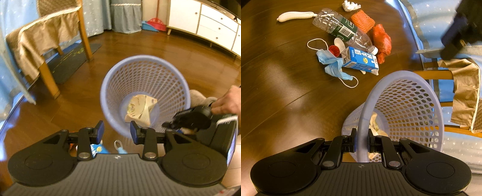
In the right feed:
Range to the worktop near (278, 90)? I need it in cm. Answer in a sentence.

The worktop near (278, 90) has a depth from the camera of 20.2 centimetres.

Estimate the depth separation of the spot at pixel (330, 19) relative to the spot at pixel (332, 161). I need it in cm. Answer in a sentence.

Measured from the camera, the spot at pixel (330, 19) sits behind the spot at pixel (332, 161) by 15.9 centimetres.

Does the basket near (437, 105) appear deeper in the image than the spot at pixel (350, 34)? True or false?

false

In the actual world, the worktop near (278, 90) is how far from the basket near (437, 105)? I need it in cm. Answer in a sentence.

A string stretched from the worktop near (278, 90) to the basket near (437, 105) would measure 35.2 centimetres.

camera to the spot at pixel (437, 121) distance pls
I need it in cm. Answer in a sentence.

Relative to the camera, the spot at pixel (437, 121) sits at a depth of 21.5 centimetres.

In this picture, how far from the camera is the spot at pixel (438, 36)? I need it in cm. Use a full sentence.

The camera's distance to the spot at pixel (438, 36) comes out to 53.2 centimetres.

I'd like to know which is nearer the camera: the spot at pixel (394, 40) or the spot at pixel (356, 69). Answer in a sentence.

Measured from the camera, the closer of the spot at pixel (394, 40) and the spot at pixel (356, 69) is the spot at pixel (356, 69).

